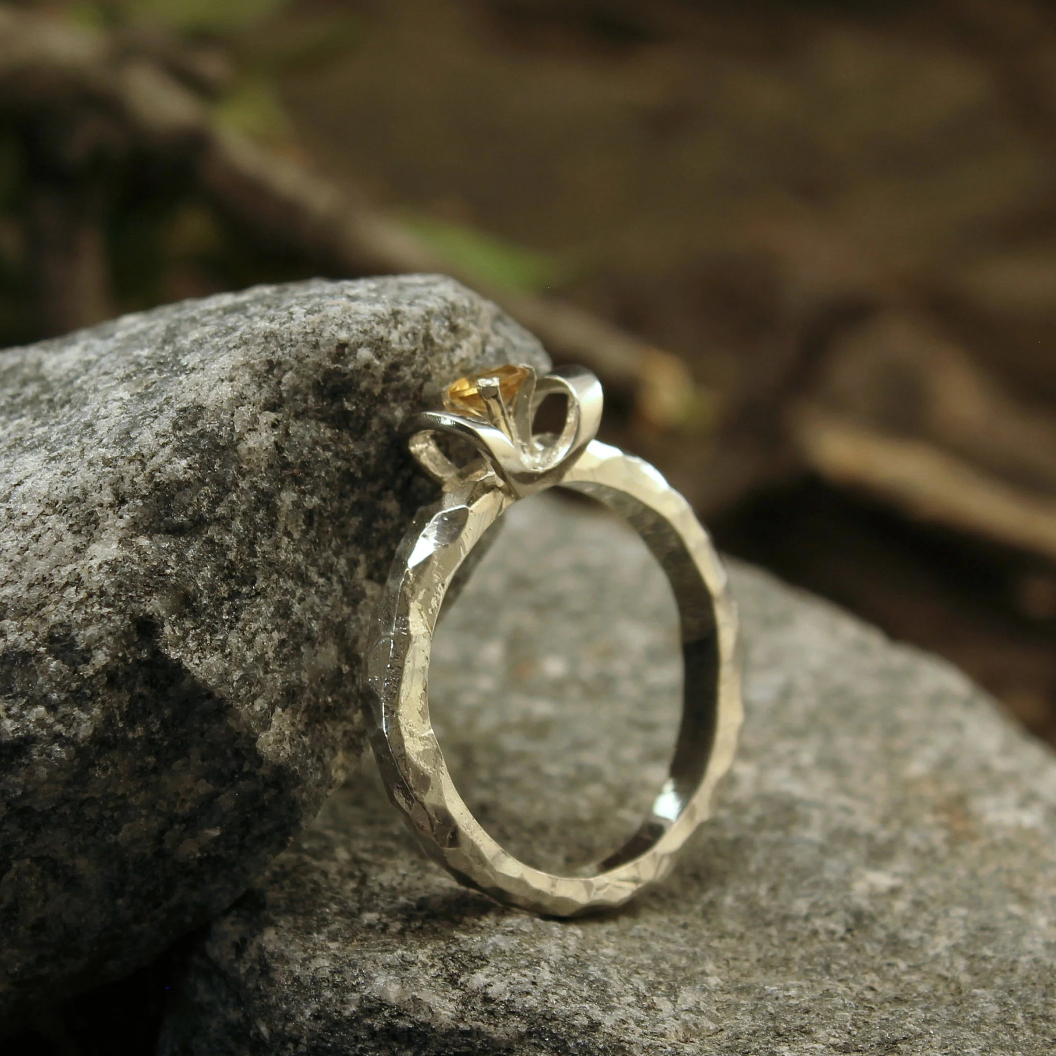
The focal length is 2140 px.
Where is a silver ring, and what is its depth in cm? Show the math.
Location: (416, 597)
Edge pixels: (512, 366), (575, 911)
Size in the image = sqrt((575 - 512)^2 + (911 - 366)^2) = 549 px
True size: about 2.4 cm
Distance from the camera = focal length * true size / size in the image = 2140 * 2.4 / 549 = 9.4 cm
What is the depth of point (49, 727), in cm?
8.2
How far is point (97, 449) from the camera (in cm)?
8.7
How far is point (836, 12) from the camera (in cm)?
23.5
